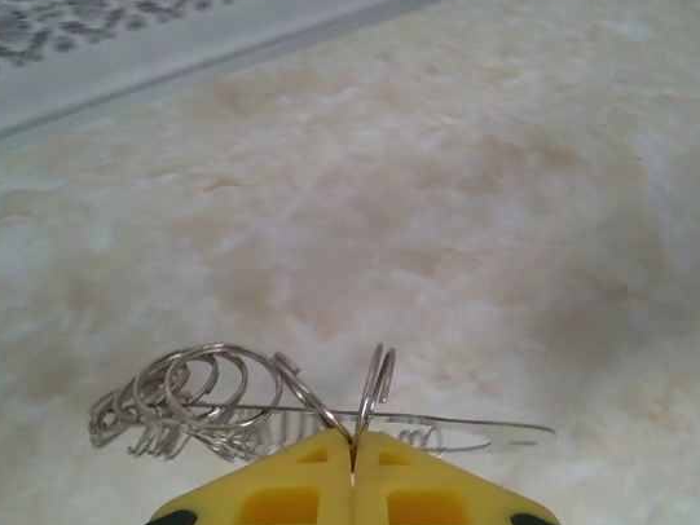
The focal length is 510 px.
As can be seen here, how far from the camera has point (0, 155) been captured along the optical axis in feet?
1.331

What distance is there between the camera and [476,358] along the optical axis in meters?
0.338

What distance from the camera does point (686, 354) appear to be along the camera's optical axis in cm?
34.7

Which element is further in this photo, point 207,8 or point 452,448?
point 207,8

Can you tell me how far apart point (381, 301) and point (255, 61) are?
0.883 feet

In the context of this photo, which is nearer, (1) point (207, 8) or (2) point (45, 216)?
(2) point (45, 216)

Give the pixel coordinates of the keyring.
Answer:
[203, 401]

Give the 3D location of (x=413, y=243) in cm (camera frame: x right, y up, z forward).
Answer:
(4.7, 1.4, 38.2)

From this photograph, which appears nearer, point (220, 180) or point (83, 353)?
point (83, 353)

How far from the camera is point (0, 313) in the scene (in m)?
0.338

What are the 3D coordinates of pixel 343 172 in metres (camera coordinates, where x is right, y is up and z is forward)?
(-0.005, 0.072, 0.413)

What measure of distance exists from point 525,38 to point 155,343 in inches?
17.74

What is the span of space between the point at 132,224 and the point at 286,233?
0.115 meters

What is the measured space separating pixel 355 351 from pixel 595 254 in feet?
0.658

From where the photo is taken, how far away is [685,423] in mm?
323

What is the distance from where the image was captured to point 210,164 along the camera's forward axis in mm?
411

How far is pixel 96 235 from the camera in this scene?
0.372 meters

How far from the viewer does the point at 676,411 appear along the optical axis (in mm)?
326
